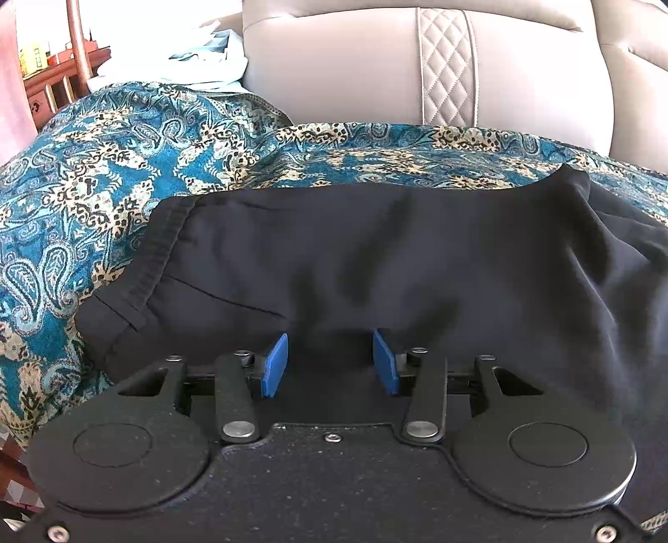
**Point to a pale garment, then give the depth in m. Write skip for anything that's not in the picture.**
(208, 62), 0.45 m

**Report the depth value at the spot at (545, 243). No need to be exact.**
About 0.17 m.

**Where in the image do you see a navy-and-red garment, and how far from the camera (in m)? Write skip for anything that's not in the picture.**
skip

**Which lies at a shorter distance from the camera: the spot at (201, 460) or the spot at (141, 301)?**
The spot at (201, 460).

